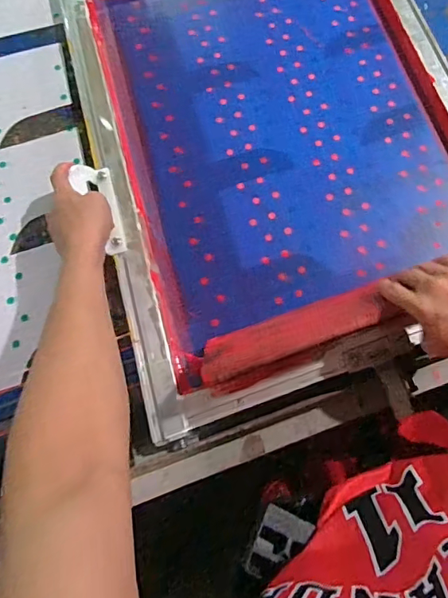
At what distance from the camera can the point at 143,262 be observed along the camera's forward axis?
609 mm

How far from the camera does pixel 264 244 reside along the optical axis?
609mm

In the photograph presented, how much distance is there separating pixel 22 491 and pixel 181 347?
24.9cm

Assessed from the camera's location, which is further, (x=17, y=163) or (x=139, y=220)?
(x=17, y=163)

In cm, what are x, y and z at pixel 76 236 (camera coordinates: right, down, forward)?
(-15.1, -7.3, 51.8)

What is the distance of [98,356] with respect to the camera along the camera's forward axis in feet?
1.490

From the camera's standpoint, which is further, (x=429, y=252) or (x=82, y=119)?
(x=82, y=119)

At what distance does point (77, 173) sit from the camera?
2.022ft

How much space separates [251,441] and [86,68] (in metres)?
0.572

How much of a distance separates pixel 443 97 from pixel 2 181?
25.28 inches

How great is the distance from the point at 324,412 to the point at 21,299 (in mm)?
412

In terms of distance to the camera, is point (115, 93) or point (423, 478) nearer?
point (423, 478)

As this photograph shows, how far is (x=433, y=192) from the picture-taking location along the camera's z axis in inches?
22.57

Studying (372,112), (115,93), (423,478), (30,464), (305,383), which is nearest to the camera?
(30,464)

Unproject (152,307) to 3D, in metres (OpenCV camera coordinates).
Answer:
(-0.081, 0.004, 0.594)

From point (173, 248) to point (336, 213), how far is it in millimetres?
226

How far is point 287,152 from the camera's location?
0.619m

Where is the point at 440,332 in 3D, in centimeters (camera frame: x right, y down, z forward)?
(20.8, 3.1, 41.2)

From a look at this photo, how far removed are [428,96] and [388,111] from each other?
6.3cm

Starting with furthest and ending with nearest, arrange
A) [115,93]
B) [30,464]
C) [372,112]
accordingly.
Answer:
[115,93] > [372,112] > [30,464]

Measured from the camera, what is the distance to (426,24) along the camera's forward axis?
59.0 cm

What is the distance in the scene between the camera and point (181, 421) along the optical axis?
57.2 cm

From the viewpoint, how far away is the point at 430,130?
582mm
